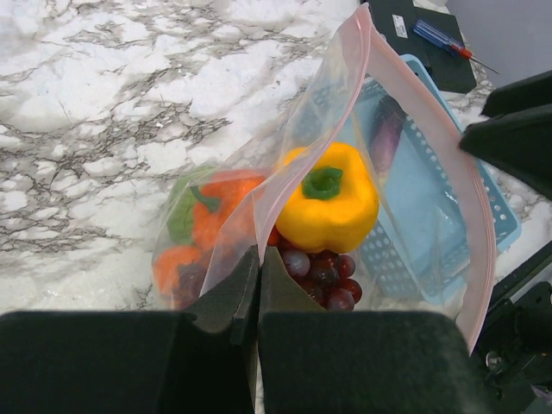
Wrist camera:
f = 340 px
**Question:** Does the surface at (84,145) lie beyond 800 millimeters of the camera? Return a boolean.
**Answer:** false

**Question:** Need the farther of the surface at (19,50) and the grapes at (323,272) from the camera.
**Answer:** the surface at (19,50)

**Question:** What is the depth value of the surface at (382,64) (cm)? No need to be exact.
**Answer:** 15 centimeters

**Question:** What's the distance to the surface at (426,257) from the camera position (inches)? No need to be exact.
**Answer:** 19 inches

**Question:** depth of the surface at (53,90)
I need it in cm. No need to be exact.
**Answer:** 38 centimeters

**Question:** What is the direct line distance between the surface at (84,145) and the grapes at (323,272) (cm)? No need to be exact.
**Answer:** 31 centimeters

